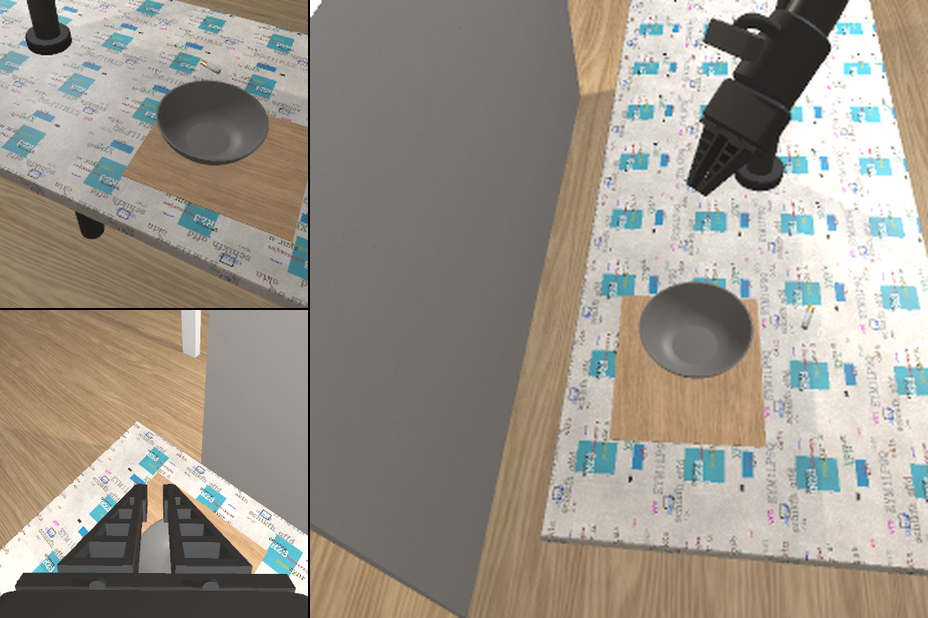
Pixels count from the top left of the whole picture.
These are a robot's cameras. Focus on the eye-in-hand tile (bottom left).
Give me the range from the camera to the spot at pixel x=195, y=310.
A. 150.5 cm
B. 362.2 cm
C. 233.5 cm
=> A
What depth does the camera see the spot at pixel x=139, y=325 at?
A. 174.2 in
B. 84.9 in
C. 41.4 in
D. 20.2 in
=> B
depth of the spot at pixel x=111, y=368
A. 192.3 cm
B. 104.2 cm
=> A
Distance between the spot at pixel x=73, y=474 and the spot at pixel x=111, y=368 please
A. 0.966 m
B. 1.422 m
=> A
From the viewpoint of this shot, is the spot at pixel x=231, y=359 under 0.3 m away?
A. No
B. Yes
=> A
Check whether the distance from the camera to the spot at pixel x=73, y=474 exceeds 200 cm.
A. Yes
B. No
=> B
